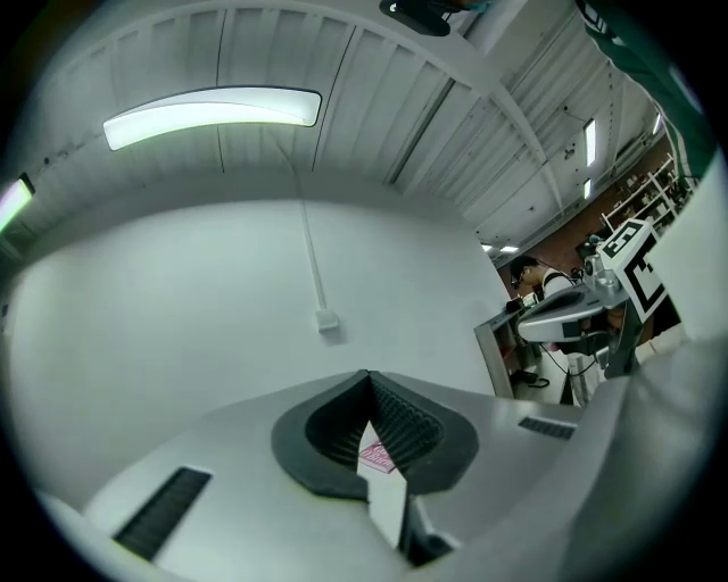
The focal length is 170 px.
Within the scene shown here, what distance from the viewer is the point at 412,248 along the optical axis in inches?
48.08

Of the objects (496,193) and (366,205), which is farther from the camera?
(496,193)

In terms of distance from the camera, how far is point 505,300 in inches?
58.75

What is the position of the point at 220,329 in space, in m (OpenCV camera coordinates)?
(-0.592, 0.168, 0.573)

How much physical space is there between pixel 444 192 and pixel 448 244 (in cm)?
90.3

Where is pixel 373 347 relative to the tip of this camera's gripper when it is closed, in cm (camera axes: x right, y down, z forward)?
(3.5, 23.0, 68.4)

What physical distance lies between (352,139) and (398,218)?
74.0 cm

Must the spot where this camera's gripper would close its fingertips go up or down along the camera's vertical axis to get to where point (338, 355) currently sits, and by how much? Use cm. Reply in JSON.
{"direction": "down", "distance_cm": 24.1}

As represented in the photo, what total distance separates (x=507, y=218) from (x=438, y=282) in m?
3.12

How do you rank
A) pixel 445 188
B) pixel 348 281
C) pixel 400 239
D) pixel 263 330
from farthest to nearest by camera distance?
pixel 445 188
pixel 400 239
pixel 348 281
pixel 263 330

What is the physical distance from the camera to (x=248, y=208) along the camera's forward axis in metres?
0.86

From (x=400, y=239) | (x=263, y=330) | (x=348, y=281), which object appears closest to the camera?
(x=263, y=330)

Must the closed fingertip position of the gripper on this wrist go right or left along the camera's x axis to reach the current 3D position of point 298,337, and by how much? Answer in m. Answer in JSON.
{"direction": "left", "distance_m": 0.289}

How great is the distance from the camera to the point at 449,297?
115.0 cm

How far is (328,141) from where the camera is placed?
1050mm

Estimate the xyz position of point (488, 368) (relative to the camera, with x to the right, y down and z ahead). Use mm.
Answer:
(860, 562, 977)

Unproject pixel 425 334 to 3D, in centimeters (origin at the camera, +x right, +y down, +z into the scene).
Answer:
(35.1, 26.8, 93.5)

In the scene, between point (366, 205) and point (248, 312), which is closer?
point (248, 312)

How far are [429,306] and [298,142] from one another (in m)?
1.48

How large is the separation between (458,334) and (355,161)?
1.58 m

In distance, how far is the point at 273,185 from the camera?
1009 millimetres

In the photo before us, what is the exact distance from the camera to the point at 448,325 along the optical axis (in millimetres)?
1030

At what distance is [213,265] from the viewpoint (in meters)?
0.66

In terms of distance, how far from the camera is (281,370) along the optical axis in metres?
0.61

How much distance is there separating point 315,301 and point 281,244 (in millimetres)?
366

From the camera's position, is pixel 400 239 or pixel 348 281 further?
pixel 400 239

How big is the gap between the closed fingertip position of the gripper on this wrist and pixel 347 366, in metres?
0.67
